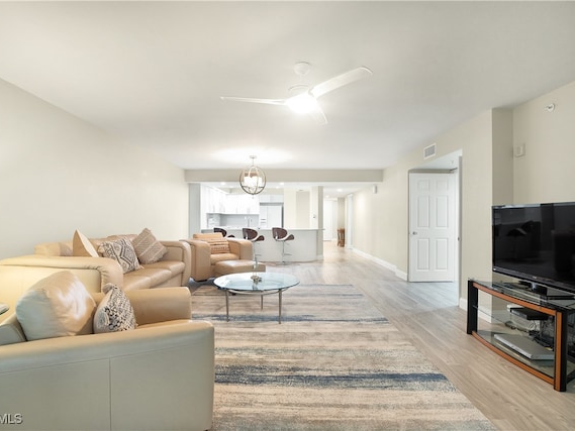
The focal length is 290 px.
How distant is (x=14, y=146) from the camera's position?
2771 mm

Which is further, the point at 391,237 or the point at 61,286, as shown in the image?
the point at 391,237

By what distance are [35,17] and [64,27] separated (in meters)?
0.15

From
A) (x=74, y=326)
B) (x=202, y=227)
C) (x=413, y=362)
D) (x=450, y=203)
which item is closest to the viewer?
(x=74, y=326)

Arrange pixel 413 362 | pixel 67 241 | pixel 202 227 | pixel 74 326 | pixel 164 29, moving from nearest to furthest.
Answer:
pixel 74 326 < pixel 164 29 < pixel 413 362 < pixel 67 241 < pixel 202 227

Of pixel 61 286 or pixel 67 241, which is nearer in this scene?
pixel 61 286

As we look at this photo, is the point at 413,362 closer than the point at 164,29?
No

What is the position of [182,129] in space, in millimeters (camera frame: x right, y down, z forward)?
(-1518, -1233, 4155)

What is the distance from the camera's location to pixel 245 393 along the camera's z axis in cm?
204

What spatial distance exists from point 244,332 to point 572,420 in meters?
2.54

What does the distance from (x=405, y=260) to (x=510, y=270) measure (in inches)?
114

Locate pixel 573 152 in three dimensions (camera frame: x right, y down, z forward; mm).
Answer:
(2654, -583, 2844)

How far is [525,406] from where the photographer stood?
2000 mm

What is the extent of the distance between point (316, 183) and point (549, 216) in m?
5.39

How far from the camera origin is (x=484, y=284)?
308cm

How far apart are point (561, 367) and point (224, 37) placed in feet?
10.9

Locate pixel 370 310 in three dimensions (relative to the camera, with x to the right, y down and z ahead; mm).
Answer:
(1088, 1258, 3931)

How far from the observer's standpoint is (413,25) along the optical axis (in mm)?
1949

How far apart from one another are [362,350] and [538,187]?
2540mm

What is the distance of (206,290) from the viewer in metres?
4.93

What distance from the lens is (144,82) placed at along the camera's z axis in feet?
8.77

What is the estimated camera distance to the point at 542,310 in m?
2.36

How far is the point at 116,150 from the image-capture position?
4490 mm
